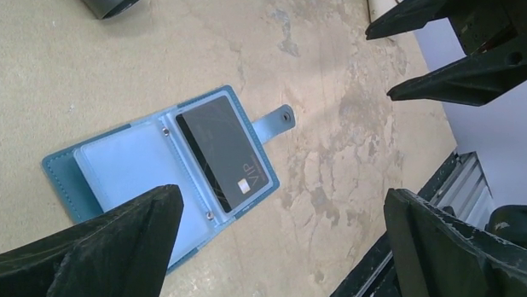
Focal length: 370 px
remaining stroke from the jaw tips to the dark VIP credit card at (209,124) - 12 cm
the card holder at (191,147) separation from fingertips - 15 cm
sideways alignment to the dark VIP credit card - 7 cm left
